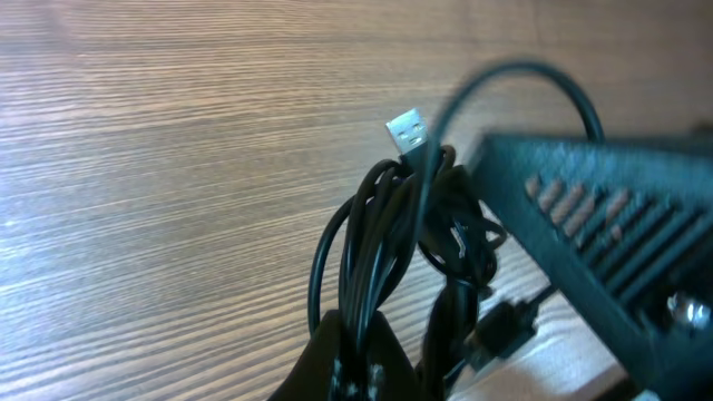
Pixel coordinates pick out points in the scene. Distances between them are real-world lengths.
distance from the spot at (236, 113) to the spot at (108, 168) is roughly 90 mm
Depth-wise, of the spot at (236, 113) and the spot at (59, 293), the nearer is the spot at (59, 293).
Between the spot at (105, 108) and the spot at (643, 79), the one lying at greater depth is the spot at (643, 79).
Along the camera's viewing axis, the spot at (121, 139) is 231 mm out.
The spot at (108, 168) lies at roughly 227 mm from the camera.
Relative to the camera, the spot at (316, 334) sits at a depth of 78 mm.
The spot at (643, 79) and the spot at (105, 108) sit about 611 mm from each other.
